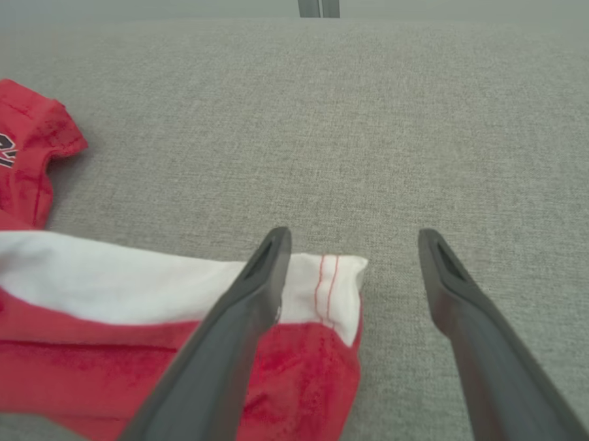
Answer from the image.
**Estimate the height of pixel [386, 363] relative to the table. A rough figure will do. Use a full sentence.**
Relative to the table, the height of pixel [386, 363] is 0 cm.

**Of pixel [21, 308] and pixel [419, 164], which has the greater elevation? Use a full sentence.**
The one that's higher is pixel [21, 308].

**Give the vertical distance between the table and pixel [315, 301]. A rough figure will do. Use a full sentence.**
Pixel [315, 301] is 2 cm above the table.

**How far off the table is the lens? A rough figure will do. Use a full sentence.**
The lens's height over the table is 13 cm.

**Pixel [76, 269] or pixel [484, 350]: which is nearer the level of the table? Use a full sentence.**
The one that's lower is pixel [76, 269].

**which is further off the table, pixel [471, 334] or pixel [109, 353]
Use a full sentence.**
Of pixel [471, 334] and pixel [109, 353], pixel [471, 334] is higher.

